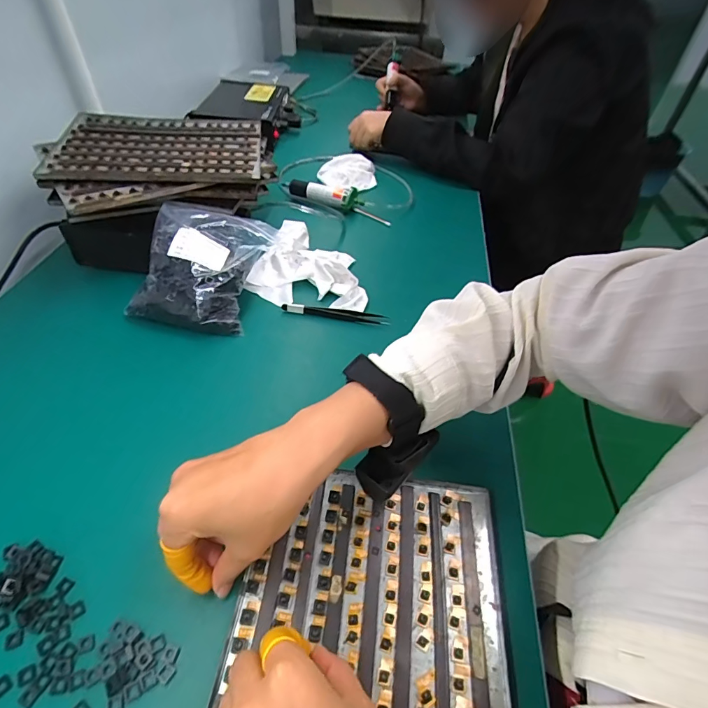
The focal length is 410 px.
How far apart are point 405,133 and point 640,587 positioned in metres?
0.752

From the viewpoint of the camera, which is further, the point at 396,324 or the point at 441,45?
the point at 441,45

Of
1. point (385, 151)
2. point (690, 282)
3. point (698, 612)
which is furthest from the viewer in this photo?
point (385, 151)

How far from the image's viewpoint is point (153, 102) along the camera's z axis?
1552 millimetres

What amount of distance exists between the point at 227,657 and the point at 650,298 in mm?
342

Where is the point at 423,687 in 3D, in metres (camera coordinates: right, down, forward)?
(0.044, 0.209, 0.257)

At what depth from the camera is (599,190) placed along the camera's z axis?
93.2 centimetres

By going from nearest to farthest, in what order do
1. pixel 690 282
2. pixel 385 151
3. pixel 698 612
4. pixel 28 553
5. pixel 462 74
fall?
pixel 698 612 → pixel 690 282 → pixel 28 553 → pixel 385 151 → pixel 462 74

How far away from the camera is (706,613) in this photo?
17.1 cm

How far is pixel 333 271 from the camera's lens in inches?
20.31

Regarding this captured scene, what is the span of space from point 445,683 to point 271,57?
1648 millimetres

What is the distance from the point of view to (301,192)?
67.2 centimetres

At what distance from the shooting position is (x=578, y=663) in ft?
0.678

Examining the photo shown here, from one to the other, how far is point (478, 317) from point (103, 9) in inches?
69.12

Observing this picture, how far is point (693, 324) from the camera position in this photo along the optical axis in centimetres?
22.4

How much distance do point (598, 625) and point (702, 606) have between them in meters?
0.052

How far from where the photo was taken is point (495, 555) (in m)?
0.313

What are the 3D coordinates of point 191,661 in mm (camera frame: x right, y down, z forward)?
(-104, 196, 263)

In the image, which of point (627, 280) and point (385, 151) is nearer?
point (627, 280)

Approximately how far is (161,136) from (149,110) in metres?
1.315

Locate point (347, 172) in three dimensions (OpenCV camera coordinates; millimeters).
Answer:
(-12, -321, 728)

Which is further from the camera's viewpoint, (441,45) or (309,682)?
(441,45)

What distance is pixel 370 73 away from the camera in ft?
3.889
